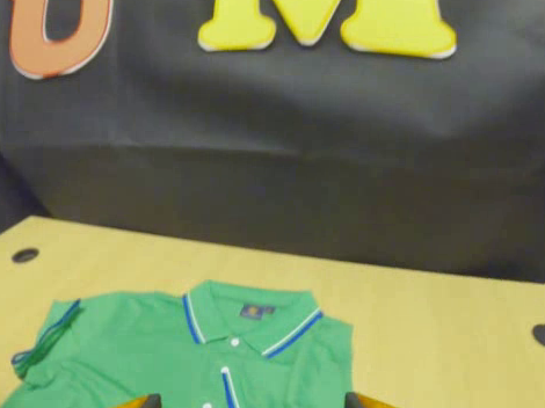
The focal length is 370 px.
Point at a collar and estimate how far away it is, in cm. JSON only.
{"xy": [213, 300], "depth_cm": 48.7}
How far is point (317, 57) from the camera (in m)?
0.44
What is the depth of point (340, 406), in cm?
32.0
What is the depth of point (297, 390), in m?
0.35
